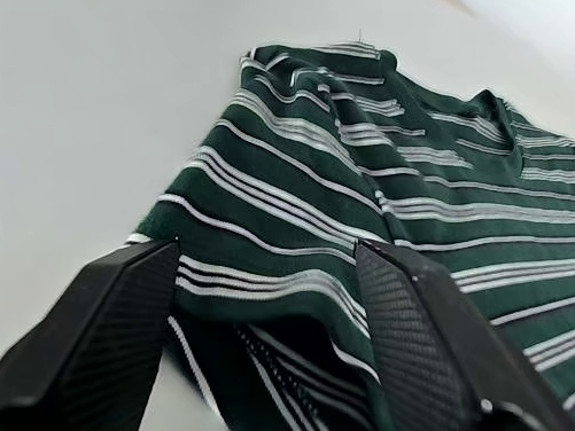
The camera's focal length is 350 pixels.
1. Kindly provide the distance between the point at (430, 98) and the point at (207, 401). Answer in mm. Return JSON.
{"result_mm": 247}
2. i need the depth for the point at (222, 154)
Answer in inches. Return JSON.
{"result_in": 5.2}
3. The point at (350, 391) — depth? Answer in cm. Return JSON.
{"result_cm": 10.5}
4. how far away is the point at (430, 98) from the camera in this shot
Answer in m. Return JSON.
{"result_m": 0.256}
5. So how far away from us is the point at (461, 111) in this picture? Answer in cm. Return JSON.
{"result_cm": 27.1}
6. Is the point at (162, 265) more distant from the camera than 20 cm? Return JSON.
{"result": false}
